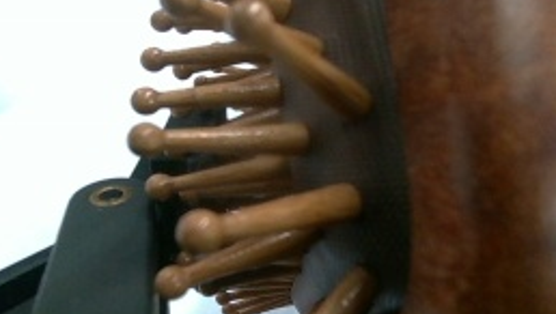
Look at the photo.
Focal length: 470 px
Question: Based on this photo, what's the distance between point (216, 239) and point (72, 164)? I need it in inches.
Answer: 9.2 in

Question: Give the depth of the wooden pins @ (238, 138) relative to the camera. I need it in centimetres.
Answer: 8.0 cm

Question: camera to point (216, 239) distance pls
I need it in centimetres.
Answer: 6.4 cm

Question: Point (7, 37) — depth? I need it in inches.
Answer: 11.8 in

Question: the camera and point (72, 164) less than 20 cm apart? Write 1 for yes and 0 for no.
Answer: 0

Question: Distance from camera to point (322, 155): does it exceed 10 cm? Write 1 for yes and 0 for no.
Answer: 0

